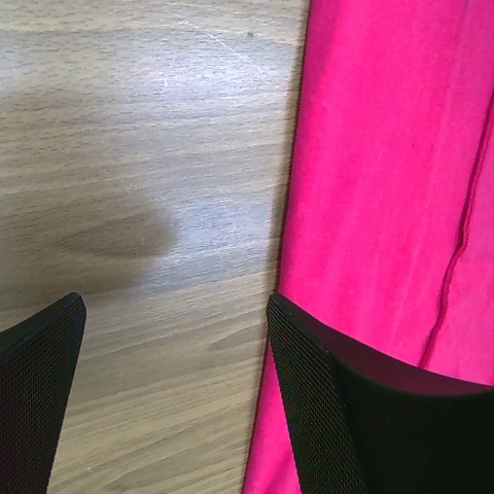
Along the tool axis, the pink cloth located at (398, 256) sits beyond the tool tip by 0.074 m.
The left/right displacement of the pink cloth relative to the tool tip is 0.136 m right.
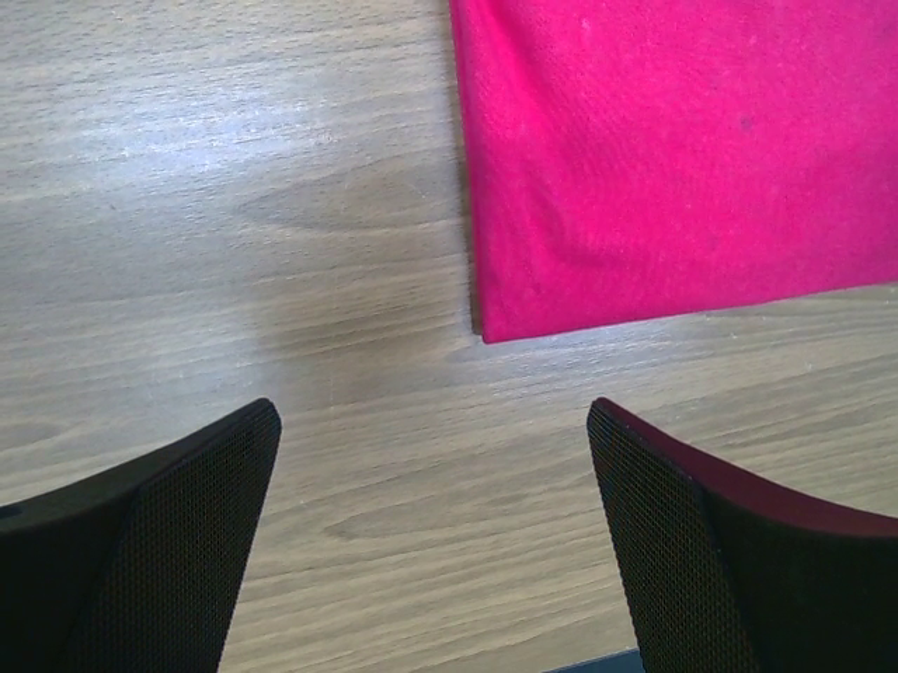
Along the tool axis, the pink cloth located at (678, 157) sits beyond the tool tip by 0.110 m.
The left/right displacement of the pink cloth relative to the tool tip is 0.095 m right.
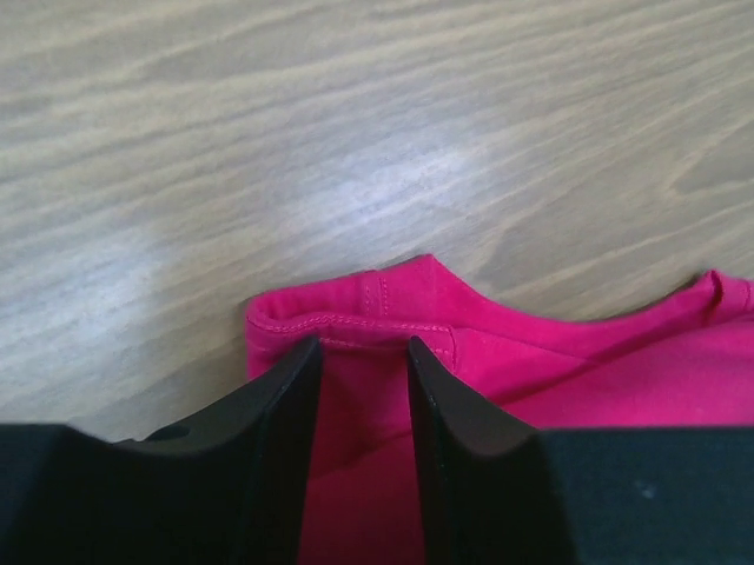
Along the tool axis, the pink cloth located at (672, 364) sits beyond the tool tip by 0.011 m.
The left/right displacement of the pink cloth relative to the tool tip is 0.125 m right.
